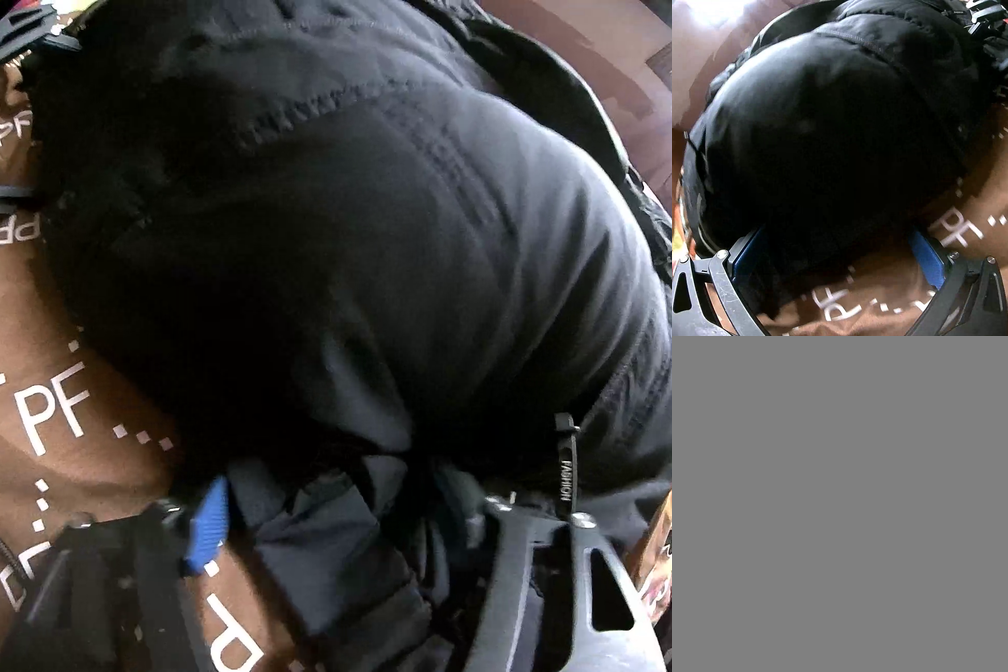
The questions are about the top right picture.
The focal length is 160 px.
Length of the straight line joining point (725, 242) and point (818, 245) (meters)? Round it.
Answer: Approx. 0.08 m.
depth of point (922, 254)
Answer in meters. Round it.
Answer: Approx. 0.07 m.
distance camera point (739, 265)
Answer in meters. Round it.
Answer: Approx. 0.06 m.
